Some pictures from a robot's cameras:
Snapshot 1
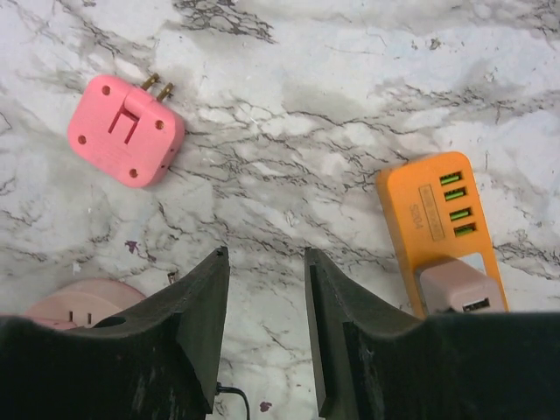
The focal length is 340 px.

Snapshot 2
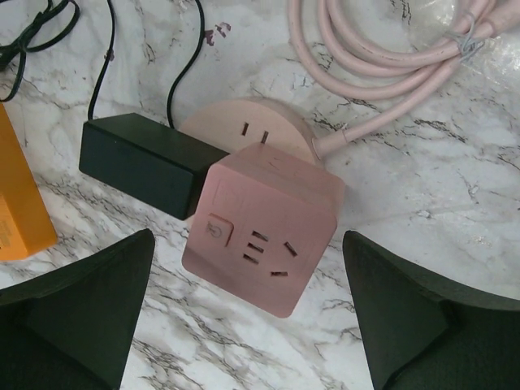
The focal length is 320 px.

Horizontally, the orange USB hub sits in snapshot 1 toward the right.
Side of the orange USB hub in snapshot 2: left.
